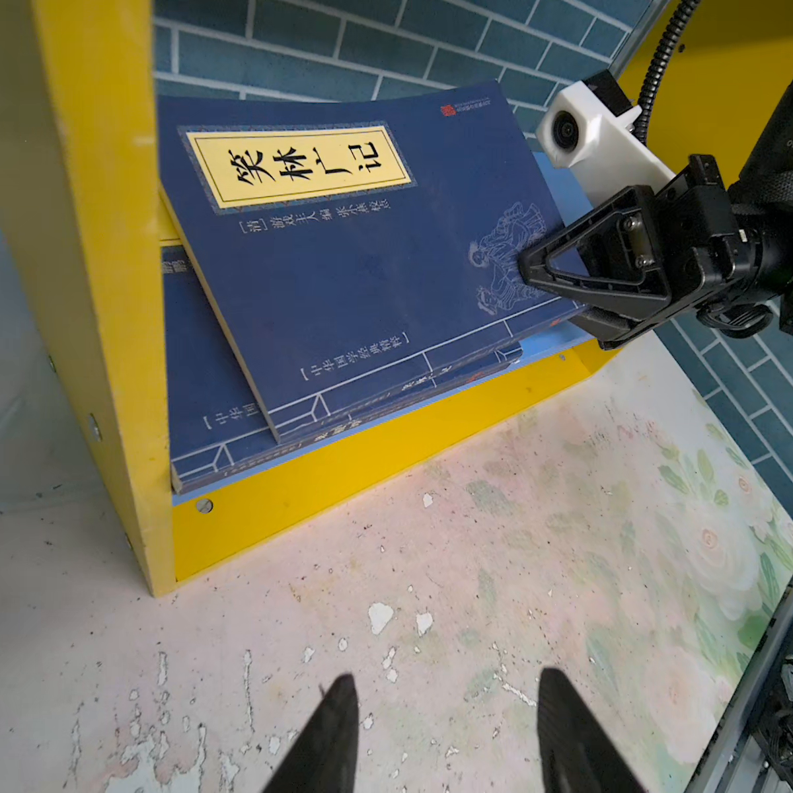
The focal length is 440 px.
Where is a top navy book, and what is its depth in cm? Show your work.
Position in the image: (360, 216)
Edges: (317, 104), (435, 375)
Size in pixels = √((435 − 317)² + (375 − 104)²) = 296 px
True size ≈ 13.2 cm
Distance from the camera = focal length × true size / size in pixels = 440 × 13.2 / 296 = 19.6 cm
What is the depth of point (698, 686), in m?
0.436
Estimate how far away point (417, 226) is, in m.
0.215
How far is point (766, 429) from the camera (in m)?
0.716
